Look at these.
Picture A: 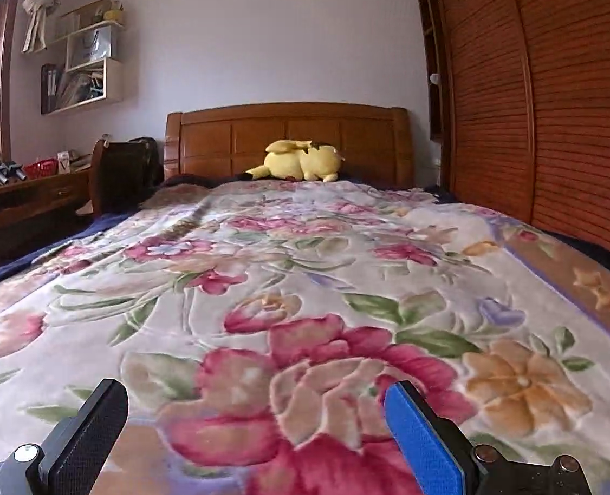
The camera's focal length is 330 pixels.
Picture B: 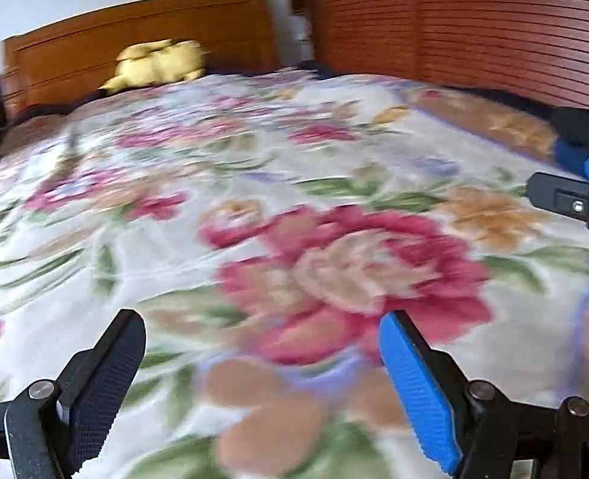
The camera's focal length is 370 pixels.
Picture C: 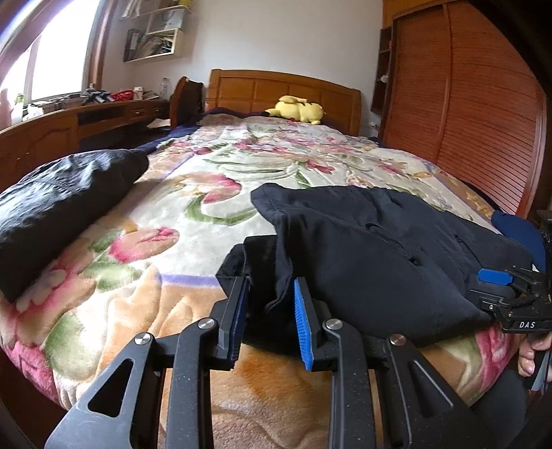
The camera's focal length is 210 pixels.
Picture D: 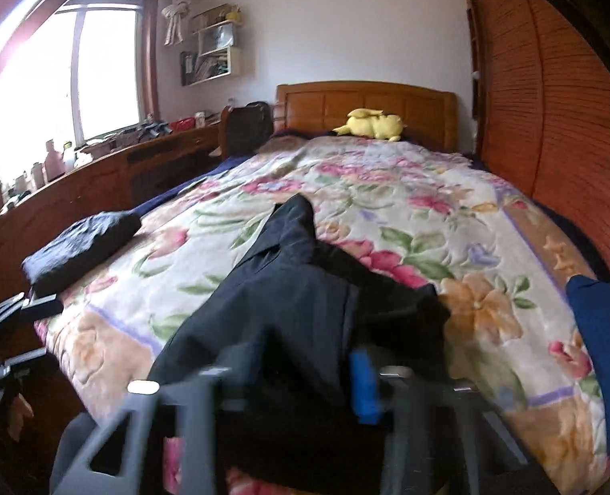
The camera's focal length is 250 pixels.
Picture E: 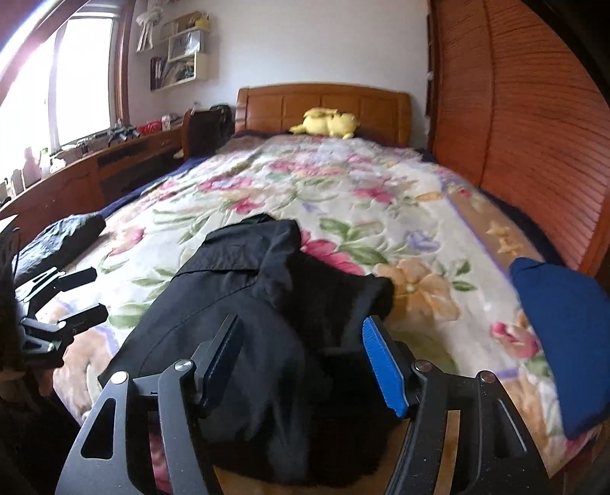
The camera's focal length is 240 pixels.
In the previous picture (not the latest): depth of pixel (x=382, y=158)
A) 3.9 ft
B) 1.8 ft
A
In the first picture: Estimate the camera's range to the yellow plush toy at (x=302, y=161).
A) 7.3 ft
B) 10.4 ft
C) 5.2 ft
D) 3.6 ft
C
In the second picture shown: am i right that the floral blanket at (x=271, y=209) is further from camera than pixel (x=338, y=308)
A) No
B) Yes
B
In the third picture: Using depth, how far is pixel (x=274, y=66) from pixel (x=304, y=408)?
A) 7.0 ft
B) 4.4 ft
A
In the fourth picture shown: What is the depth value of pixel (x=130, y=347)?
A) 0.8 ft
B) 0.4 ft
A
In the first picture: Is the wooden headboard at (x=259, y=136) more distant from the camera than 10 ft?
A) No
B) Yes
A
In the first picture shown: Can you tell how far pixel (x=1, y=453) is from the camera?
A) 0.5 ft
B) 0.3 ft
A
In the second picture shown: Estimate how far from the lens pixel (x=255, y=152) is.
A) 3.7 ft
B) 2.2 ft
B
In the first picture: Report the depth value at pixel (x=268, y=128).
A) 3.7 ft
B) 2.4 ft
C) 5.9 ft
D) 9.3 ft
C
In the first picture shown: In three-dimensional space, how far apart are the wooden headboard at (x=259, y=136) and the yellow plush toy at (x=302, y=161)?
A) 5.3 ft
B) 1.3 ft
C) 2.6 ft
B
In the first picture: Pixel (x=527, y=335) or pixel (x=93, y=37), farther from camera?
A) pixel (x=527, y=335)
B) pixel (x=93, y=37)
B
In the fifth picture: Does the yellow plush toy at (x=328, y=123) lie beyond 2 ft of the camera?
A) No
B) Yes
B
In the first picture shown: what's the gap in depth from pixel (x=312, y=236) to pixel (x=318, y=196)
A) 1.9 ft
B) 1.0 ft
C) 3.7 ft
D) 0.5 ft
A
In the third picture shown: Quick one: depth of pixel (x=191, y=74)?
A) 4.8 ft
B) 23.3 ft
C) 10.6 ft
A
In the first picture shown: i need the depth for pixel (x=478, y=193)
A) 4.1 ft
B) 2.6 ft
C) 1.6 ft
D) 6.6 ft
A
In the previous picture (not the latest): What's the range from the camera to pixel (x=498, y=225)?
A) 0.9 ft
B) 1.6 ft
B
